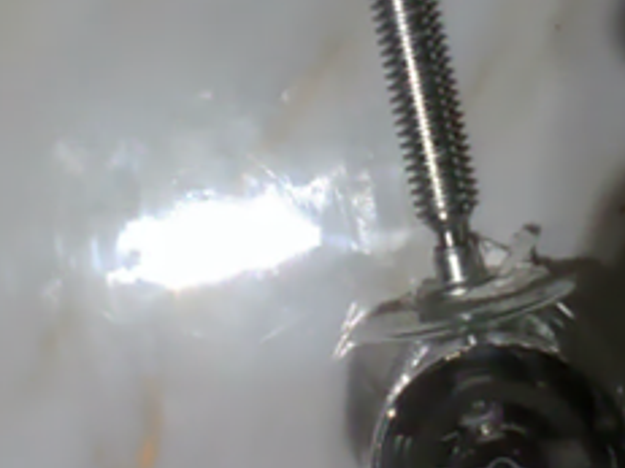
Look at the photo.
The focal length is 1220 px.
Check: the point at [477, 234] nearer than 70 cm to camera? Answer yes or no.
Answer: Yes.
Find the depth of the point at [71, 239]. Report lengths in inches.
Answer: The depth is 13.1 in.
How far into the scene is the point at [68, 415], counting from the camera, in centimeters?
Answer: Depth: 33.5 cm.
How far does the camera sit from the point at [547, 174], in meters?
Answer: Approximately 0.322 m.
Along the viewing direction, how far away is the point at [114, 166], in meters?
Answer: I'd estimate 0.330 m.
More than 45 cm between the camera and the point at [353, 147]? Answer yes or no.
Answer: No.
